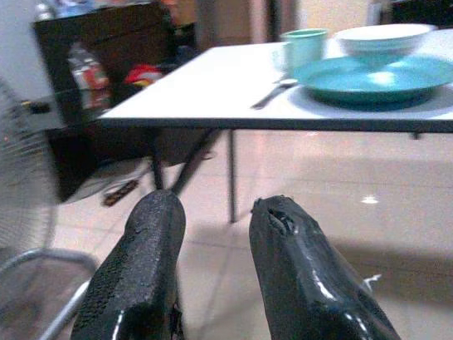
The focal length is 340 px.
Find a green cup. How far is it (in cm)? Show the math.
Position in the image: (304, 47)
Edge pixels: (284, 53), (325, 47)
Apparent size = √((325 - 284)² + (53 - 47)²) = 41 px
Actual size ≈ 7.2 cm
Depth = focal length × actual size / apparent size = 340 × 7.2 / 41 = 59.7 cm
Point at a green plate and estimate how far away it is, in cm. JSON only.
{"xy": [374, 79], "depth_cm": 55.4}
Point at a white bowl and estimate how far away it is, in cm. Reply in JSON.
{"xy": [398, 39], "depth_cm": 52.2}
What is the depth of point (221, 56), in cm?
87.1
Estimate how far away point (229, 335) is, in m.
0.914
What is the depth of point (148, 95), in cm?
65.7
